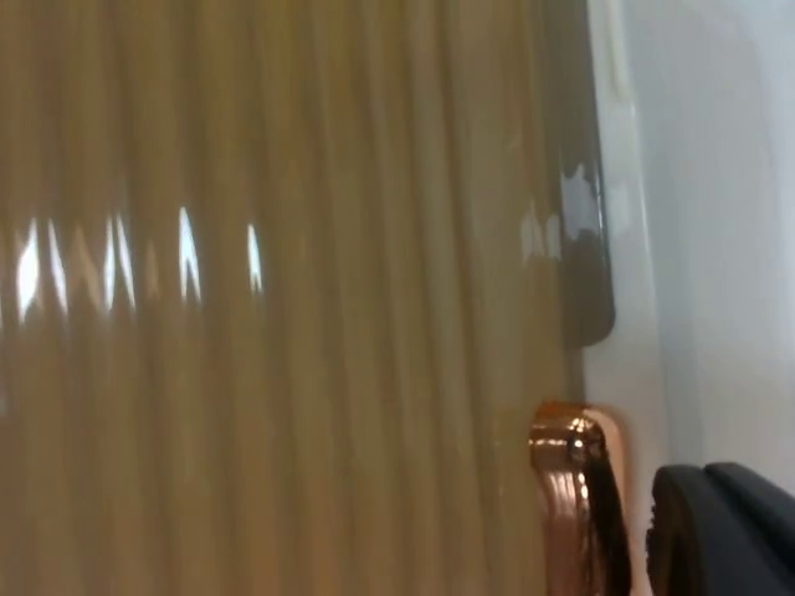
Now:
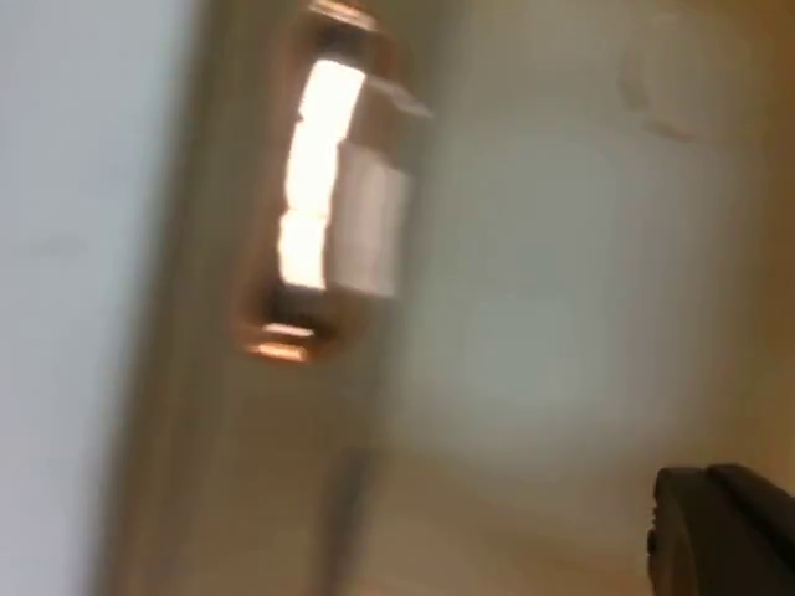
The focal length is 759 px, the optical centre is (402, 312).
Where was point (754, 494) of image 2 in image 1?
on the gripper
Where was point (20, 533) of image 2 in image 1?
out of view
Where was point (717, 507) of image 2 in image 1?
on the gripper
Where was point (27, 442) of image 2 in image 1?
out of view
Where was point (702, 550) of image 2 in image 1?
on the gripper
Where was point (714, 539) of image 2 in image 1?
on the gripper
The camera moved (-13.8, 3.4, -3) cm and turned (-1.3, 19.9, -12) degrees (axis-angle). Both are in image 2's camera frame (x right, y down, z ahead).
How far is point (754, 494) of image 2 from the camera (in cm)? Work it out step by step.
In image 1: it moves with the camera, so can't triangulate
Depth by eye ≈ 10.6 cm
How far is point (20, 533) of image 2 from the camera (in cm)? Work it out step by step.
In image 1: out of view, so can't triangulate
Depth by eye ≈ 31.3 cm
